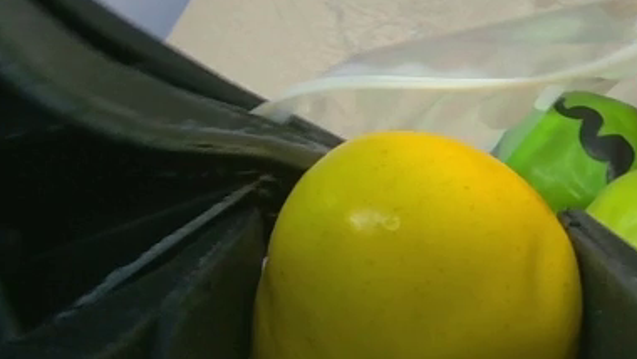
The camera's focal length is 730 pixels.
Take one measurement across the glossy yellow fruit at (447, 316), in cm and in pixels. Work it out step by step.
Actual size ≈ 5.4 cm
Endpoints: (258, 298), (578, 330)
Size in pixels = √((578 − 258)² + (330 − 298)²) = 322 px
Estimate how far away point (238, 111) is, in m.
0.139
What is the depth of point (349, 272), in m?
0.112
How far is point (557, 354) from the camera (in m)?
0.119
